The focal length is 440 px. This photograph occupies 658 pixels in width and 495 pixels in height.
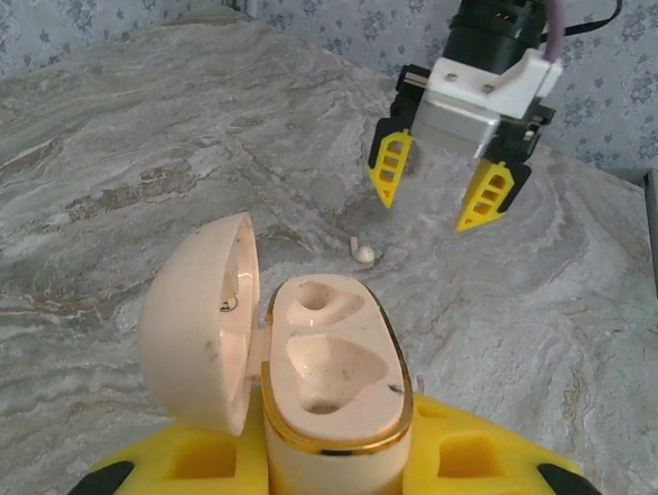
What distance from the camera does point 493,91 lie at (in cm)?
21.8

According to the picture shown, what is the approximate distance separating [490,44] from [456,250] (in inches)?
8.36

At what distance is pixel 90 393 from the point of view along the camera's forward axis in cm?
26.3

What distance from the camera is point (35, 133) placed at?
40.3 cm

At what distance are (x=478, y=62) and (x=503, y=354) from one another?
0.743 feet

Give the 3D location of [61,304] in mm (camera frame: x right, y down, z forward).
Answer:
(-185, 39, 296)

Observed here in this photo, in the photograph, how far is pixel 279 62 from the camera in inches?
24.09

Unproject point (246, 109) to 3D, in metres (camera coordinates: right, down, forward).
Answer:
(-0.097, -0.161, 0.513)

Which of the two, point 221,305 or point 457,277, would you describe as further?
point 457,277

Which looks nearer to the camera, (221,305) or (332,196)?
(221,305)

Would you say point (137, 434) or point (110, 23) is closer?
point (137, 434)

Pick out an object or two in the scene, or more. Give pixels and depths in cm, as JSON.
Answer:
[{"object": "desk", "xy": [132, 153], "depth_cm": 41.7}]

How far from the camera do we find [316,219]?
0.416 meters

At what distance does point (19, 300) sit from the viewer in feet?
0.955

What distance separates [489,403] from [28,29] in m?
0.580

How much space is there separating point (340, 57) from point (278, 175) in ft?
1.041

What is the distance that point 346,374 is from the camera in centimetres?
6.7

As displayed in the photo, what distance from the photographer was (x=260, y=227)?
392 millimetres
